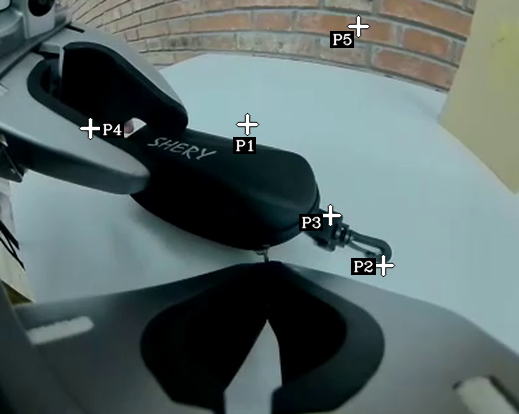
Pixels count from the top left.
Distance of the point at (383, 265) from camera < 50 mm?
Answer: no
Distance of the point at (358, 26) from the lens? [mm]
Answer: 289 mm
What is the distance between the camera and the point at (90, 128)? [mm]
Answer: 75 mm
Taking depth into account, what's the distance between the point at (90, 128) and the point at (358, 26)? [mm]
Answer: 499 mm
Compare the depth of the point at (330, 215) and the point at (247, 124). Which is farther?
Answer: the point at (247, 124)
